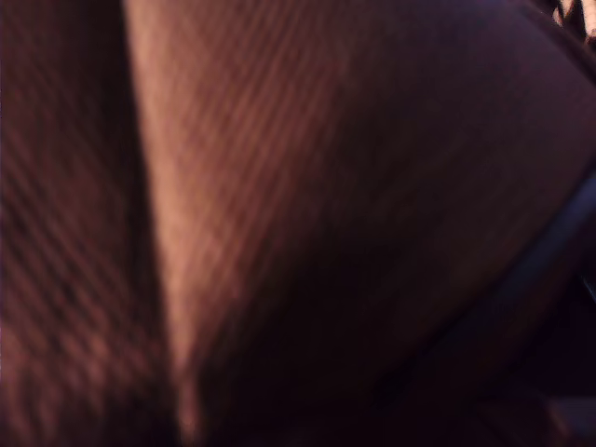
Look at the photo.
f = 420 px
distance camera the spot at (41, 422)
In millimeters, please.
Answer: 54 millimetres
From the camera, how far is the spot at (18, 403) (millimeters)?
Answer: 55 millimetres
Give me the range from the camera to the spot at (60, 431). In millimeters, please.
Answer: 54 millimetres
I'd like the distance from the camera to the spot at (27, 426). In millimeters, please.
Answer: 53 millimetres
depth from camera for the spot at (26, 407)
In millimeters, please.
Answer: 55 millimetres
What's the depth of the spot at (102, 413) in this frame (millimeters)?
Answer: 60 millimetres
